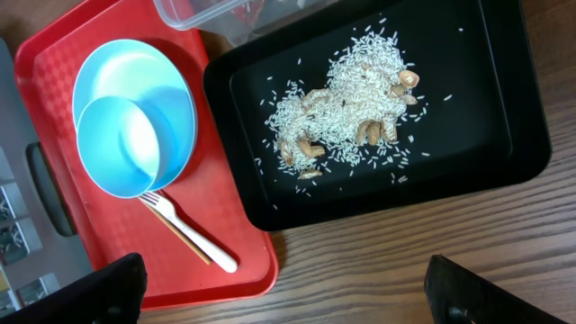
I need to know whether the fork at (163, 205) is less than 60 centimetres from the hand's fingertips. yes
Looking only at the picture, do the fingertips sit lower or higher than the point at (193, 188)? lower
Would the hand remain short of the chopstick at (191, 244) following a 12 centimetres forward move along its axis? yes
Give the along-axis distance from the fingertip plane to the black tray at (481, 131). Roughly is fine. around 18 centimetres
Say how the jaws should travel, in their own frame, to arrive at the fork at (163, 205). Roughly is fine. left by 16 centimetres; down by 14 centimetres; forward by 25 centimetres
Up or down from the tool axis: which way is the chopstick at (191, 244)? down
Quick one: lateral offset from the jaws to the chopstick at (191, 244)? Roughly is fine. left by 12 centimetres
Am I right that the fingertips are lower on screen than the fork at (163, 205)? yes
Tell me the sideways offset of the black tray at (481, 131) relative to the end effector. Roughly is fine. right by 18 centimetres
